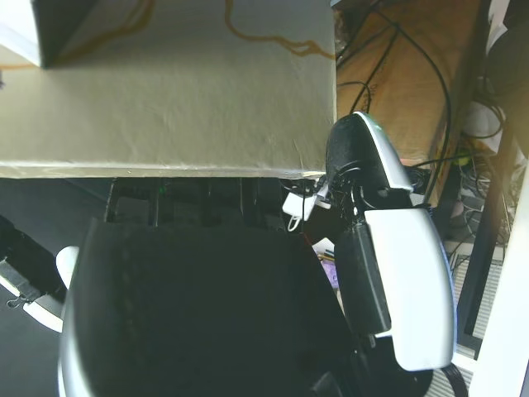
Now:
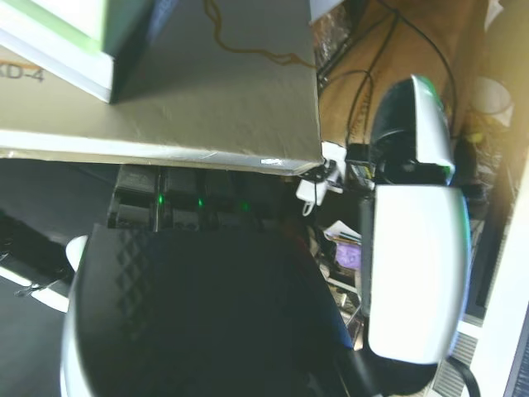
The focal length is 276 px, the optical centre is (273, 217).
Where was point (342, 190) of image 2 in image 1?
[330, 206]
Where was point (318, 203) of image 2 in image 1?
[305, 219]
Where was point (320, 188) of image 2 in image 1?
[308, 203]
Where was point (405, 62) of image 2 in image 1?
[404, 78]
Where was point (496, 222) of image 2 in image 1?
[486, 246]
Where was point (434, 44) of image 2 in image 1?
[434, 61]
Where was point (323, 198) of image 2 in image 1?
[310, 213]
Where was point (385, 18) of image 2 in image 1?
[384, 32]
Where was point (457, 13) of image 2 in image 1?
[458, 33]
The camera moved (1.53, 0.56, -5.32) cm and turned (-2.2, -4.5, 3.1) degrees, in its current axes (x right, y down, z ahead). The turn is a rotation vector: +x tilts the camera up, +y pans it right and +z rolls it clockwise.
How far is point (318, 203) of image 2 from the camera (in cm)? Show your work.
In image 1: (305, 219)
Lens distortion: small
Corrected for the turn = (305, 219) rotated by (2.2, 4.5, -3.1) degrees = (327, 206)
Parallax in x = 327 - 318 = 9 px, too small to triangulate
Depth by eye ≈ 91.2 cm
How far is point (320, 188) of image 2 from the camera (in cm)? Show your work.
In image 1: (308, 203)
Lens distortion: small
Corrected for the turn = (308, 203) rotated by (2.2, 4.5, -3.1) degrees = (329, 190)
Parallax in x = 329 - 320 = 9 px, too small to triangulate
Depth by eye ≈ 86.1 cm
